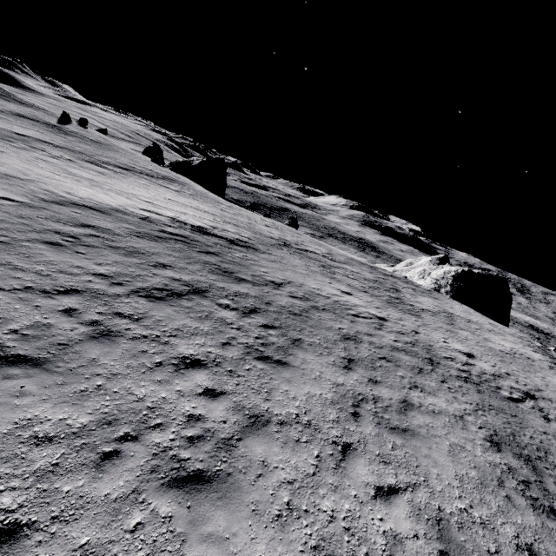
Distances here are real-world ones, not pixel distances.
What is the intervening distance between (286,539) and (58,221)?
13237mm

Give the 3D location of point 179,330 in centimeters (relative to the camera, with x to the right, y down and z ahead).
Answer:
(-283, 151, 798)

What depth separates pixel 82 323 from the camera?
6.77 metres

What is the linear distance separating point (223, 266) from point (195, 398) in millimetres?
8856

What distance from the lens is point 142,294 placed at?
353 inches

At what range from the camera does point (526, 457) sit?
352 inches

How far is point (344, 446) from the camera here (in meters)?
6.43

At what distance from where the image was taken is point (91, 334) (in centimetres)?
657

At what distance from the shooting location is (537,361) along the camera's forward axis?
20797mm

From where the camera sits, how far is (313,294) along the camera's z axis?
15.7 metres

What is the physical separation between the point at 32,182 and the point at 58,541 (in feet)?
57.0

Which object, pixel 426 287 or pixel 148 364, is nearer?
pixel 148 364

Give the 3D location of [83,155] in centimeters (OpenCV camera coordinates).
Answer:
(-1931, -1222, 2764)

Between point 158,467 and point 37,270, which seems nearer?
point 158,467

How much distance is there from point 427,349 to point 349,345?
19.5 ft

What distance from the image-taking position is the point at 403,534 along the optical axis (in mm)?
5055

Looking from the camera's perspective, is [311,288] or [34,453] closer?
[34,453]

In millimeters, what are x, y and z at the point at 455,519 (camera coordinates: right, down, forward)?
(3685, 5018, 5766)

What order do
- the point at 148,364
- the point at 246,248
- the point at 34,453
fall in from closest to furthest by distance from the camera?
the point at 34,453 < the point at 148,364 < the point at 246,248

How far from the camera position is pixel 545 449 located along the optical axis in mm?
9828

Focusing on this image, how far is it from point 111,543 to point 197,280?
8743 mm

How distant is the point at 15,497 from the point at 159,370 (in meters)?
2.96

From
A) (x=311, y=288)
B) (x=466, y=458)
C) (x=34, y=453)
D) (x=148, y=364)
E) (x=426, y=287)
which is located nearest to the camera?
(x=34, y=453)
